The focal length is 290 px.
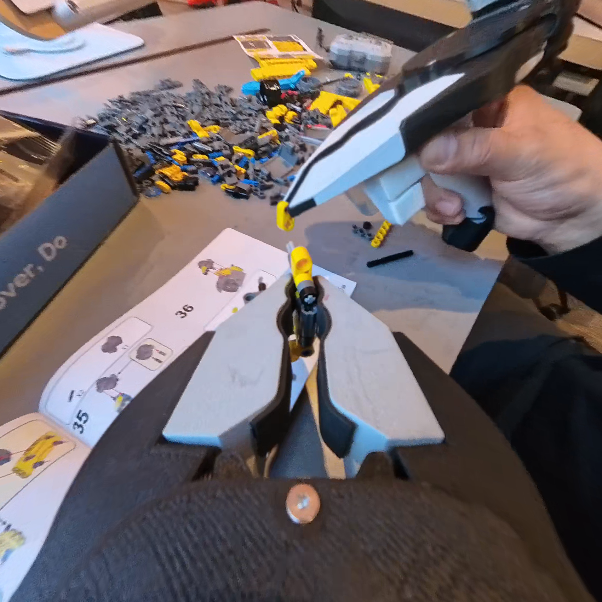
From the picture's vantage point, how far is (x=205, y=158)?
0.314 m

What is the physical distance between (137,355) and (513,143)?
241 mm

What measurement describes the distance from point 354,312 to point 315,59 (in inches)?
23.69

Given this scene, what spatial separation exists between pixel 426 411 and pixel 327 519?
0.115 ft

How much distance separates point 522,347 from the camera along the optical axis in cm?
31.9

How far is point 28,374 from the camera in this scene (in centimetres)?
17.5

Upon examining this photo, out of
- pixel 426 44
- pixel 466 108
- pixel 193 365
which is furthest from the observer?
pixel 426 44

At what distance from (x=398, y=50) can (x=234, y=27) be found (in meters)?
0.336

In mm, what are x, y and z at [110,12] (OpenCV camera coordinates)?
(-250, -378, 385)

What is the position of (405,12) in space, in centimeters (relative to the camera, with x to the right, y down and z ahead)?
(20.3, -55.5, 55.6)

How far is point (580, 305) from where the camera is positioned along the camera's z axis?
3.641ft

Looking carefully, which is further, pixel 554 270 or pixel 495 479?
pixel 554 270

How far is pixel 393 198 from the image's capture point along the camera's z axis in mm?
159

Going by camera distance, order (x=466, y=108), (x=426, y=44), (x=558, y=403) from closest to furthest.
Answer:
1. (x=466, y=108)
2. (x=558, y=403)
3. (x=426, y=44)

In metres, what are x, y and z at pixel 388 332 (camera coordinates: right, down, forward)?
(0.029, 0.011, 0.094)

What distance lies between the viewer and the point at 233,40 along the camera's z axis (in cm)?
54.2

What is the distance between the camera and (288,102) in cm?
40.0

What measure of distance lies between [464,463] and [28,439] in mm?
196

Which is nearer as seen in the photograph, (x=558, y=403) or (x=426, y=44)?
(x=558, y=403)

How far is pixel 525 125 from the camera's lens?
152mm

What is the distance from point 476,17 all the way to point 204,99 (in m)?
0.320

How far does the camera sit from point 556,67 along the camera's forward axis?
0.514 metres

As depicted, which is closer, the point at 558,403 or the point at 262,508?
the point at 262,508
